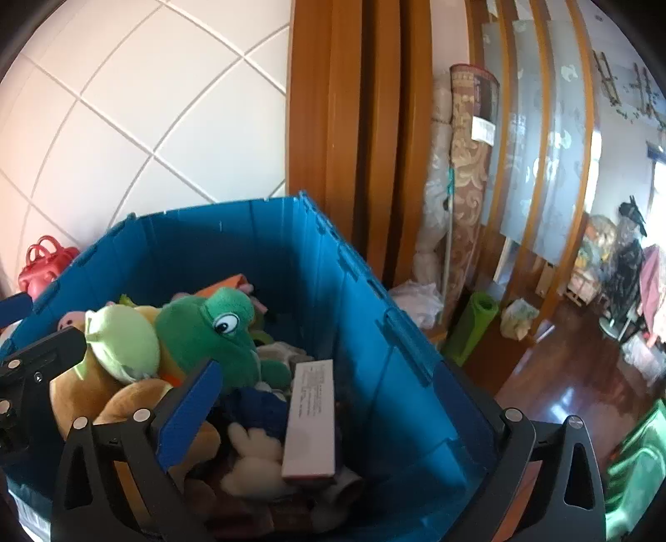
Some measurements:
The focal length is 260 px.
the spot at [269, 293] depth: 599 mm.
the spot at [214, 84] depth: 556 mm.
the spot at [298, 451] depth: 169 mm.
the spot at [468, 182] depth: 835 mm.
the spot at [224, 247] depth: 526 mm.
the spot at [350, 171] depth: 722 mm.
